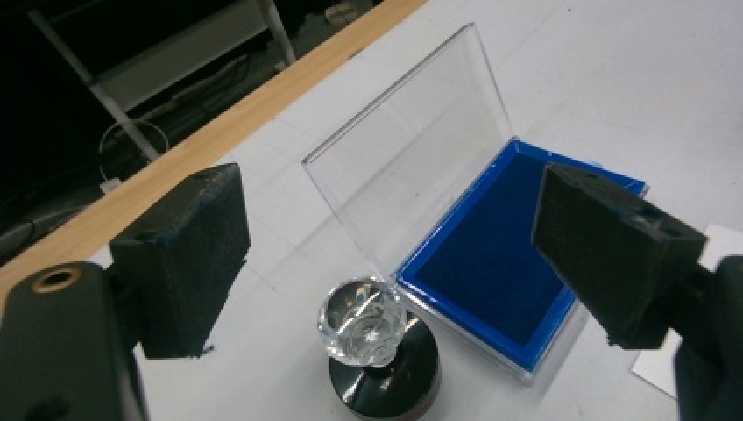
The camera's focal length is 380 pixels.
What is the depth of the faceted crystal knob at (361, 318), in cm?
14.0
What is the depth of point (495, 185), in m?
0.240
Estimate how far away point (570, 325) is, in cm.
19.1
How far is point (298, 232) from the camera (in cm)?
27.1
